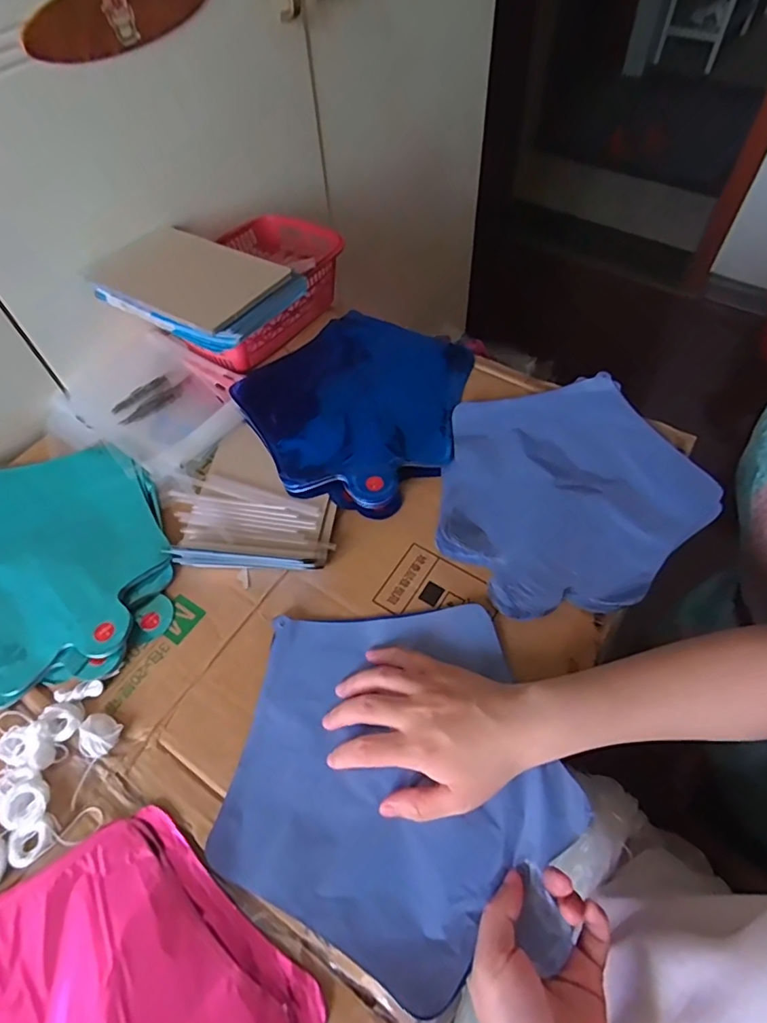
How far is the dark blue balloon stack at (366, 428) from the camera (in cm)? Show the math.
Opposite edges: (231, 389), (453, 453)
Actual span ≈ 23.7 cm
Span in the image = sqrt((453 - 231)^2 + (453 - 389)^2) = 231 px
Focal length ≈ 540 px
Depth = focal length * actual span / span in the image = 540 * 23.7 / 231 = 55.4 cm
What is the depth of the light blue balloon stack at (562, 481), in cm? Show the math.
Opposite edges: (442, 496), (723, 496)
Actual span ≈ 25.1 cm
Span in the image = 723 - 442 = 281 px
Depth = focal length * actual span / span in the image = 540 * 25.1 / 281 = 48.2 cm
